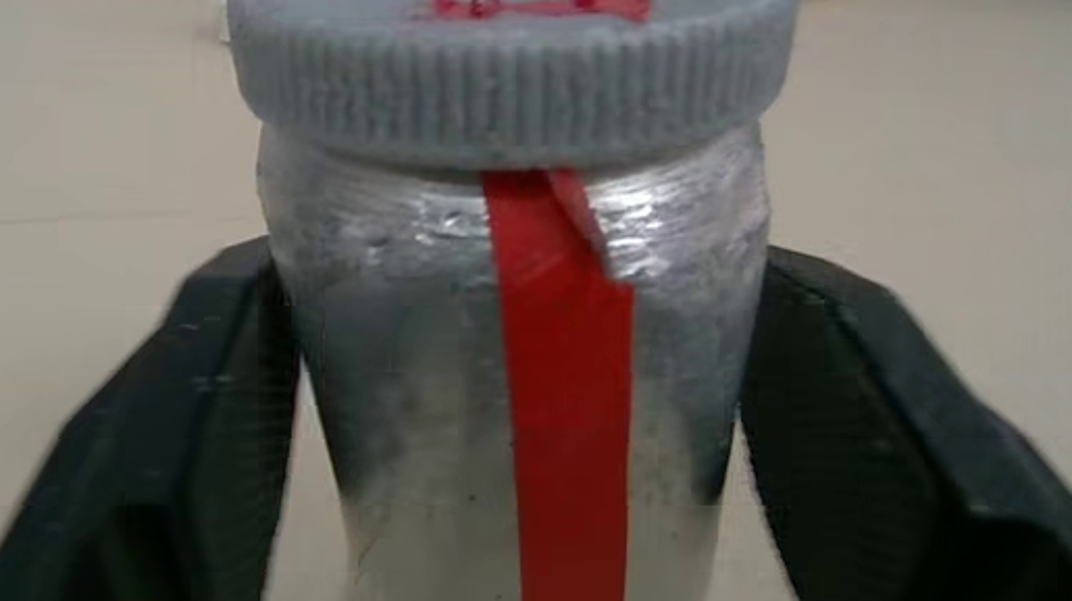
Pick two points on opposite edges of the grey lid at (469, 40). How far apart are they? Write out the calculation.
Real size: about 4.5 cm
Endpoints: (230, 45), (792, 35)
Apparent size = sqrt((792 - 230)^2 + (45 - 35)^2) = 562 px
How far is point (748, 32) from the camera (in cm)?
6.0
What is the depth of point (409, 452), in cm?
7.0
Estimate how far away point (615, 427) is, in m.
0.066
